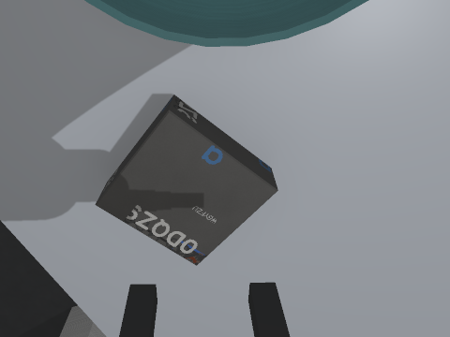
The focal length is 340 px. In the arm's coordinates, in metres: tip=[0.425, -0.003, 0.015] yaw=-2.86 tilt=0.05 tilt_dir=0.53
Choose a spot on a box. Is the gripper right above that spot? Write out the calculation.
Box: pixel (187, 183)
Going straight down, the gripper lands at: (205, 198)
Offset right in the picture ~ -0.010 m
Offset up in the picture ~ 0.009 m
Picture right, in the arm's axes = (cos(yaw), sin(yaw)) = (cos(-2.86), sin(-2.86)) = (-0.961, -0.278)
Picture up, in the arm's axes = (-sin(yaw), cos(yaw)) = (0.278, -0.961)
Move = offset right * picture right + offset up * picture up = -0.010 * (-0.961, -0.278) + 0.009 * (0.278, -0.961) = (0.012, -0.006) m
Goal = tip + move = (0.425, -0.003) + (0.012, -0.006) = (0.437, -0.009) m
Distance to move = sqrt(0.012**2 + (-0.006)**2) = 0.013 m
Lined up (within 0.02 m)? 0.013 < 0.02, so yes
